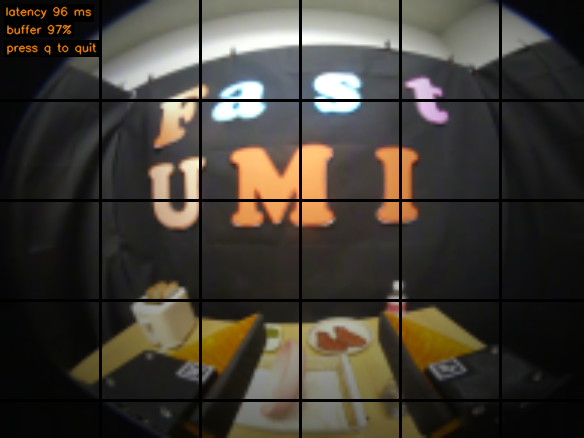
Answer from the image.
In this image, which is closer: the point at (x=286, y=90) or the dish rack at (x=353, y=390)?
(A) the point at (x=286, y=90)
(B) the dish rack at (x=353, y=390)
(B) the dish rack at (x=353, y=390)

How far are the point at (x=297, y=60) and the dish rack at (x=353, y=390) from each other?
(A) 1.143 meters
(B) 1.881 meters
(A) 1.143 meters

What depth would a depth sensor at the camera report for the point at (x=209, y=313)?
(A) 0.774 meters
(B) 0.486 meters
(A) 0.774 meters

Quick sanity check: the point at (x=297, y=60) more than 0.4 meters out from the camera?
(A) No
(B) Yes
(B) Yes

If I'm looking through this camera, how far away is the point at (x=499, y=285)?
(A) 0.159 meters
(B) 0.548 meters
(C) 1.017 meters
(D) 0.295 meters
(B) 0.548 meters

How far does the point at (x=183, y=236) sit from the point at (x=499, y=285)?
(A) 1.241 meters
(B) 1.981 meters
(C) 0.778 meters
(A) 1.241 meters

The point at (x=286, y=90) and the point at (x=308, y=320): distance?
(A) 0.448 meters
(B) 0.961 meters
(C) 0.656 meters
(B) 0.961 meters

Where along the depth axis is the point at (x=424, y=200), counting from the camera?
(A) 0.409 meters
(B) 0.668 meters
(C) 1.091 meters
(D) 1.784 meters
(B) 0.668 meters

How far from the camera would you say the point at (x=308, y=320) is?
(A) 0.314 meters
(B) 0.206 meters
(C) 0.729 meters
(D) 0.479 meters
(C) 0.729 meters

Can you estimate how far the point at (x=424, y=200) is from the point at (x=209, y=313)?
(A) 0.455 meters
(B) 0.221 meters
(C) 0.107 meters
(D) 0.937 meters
(D) 0.937 meters

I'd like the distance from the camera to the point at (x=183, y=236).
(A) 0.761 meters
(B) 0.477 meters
(A) 0.761 meters

